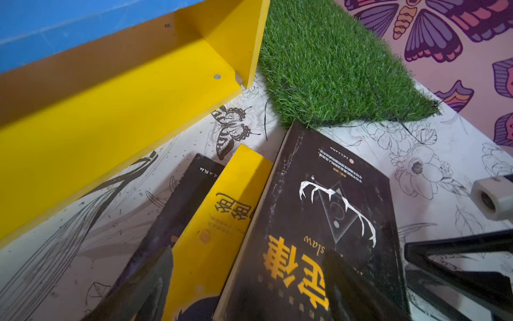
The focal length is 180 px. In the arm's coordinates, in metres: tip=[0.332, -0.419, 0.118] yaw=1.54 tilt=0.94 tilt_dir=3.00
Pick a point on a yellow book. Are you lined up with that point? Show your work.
Yellow book: at (205, 249)
Spot straight below the gripper: (236, 259)
Error right in the picture ≈ -0.023 m
Error up in the picture ≈ 0.006 m
Picture right, in the arm's axes = (cos(yaw), sin(yaw)) = (cos(1.54), sin(1.54)) = (0.031, 1.000)
Picture up, in the arm's axes = (-sin(yaw), cos(yaw)) = (-1.000, 0.031)
Move = error right × picture right + error up × picture up = -0.023 × (0.031, 1.000) + 0.006 × (-1.000, 0.031) = (-0.007, -0.023) m
New position = tip + move = (0.332, -0.419) + (-0.007, -0.023) = (0.325, -0.442) m
Distance to move = √((-0.007)² + (-0.023)²) = 0.024 m
Lined up (within 0.02 m)? 0.024 ≥ 0.02, so no
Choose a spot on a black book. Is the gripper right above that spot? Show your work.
Black book: at (325, 207)
Spot straight below the gripper: (236, 259)
Error right in the picture ≈ 0.088 m
Error up in the picture ≈ 0.040 m
Picture right, in the arm's axes = (cos(yaw), sin(yaw)) = (cos(1.54), sin(1.54)) = (0.031, 1.000)
Picture up, in the arm's axes = (-sin(yaw), cos(yaw)) = (-1.000, 0.031)
Move = error right × picture right + error up × picture up = 0.088 × (0.031, 1.000) + 0.040 × (-1.000, 0.031) = (-0.037, 0.089) m
New position = tip + move = (0.332, -0.419) + (-0.037, 0.089) = (0.295, -0.330) m
Distance to move = √((-0.037)² + 0.089²) = 0.096 m
Lined up (within 0.02 m)? 0.096 ≥ 0.02, so no
